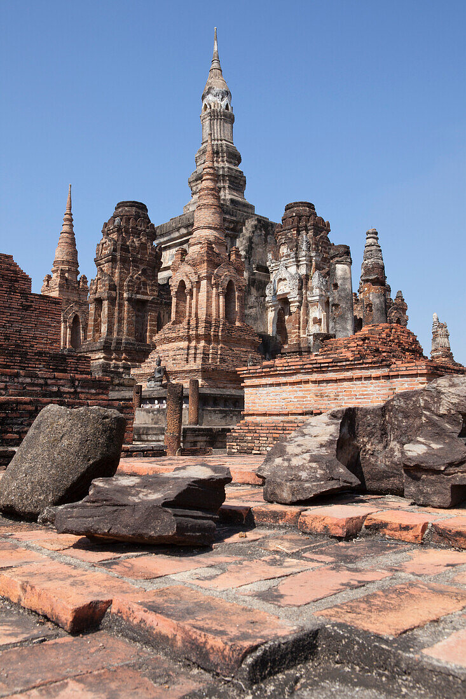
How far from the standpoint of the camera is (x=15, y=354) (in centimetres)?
923

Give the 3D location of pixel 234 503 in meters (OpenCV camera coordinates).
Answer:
(0.01, 1.09, 4.12)

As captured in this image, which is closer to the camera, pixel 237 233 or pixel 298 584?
pixel 298 584

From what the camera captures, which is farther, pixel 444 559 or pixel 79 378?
pixel 79 378

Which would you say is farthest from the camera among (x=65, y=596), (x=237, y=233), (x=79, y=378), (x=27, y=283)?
(x=237, y=233)

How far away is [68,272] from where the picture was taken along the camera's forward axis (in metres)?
26.4

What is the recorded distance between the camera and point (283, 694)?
167 centimetres

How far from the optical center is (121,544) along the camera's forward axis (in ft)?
10.3

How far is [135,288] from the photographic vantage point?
71.3ft

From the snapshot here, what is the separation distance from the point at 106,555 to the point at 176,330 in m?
14.0

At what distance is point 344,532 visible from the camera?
3225 millimetres

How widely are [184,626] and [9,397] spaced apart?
546 centimetres

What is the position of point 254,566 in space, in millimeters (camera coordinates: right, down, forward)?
(101, 1012, 2719)

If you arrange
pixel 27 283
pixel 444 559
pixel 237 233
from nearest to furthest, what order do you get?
pixel 444 559 < pixel 27 283 < pixel 237 233

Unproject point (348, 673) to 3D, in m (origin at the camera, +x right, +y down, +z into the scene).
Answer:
(0.35, 0.99, 1.79)

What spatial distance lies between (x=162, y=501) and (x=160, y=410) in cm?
1055

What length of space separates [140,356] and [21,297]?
896cm

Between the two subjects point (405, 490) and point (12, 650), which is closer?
point (12, 650)

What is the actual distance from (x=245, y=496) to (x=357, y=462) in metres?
0.91

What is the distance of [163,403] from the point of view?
1434 centimetres

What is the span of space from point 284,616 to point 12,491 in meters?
2.49

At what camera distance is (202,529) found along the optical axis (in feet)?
10.0

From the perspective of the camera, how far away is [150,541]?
301 centimetres
